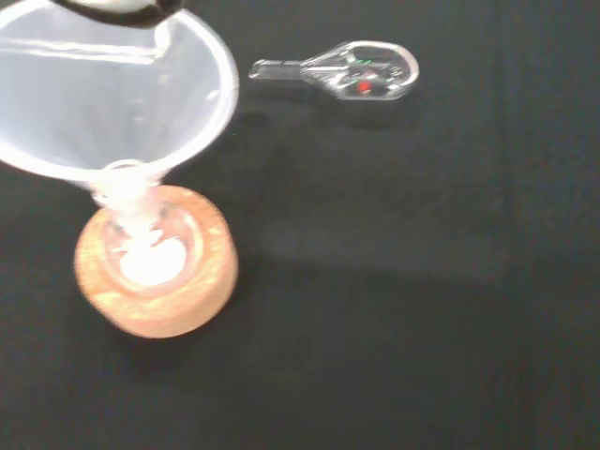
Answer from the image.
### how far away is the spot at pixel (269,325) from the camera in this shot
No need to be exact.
approximately 313 mm

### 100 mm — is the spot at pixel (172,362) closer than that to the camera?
no

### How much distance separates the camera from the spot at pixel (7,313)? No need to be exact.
approximately 318 mm

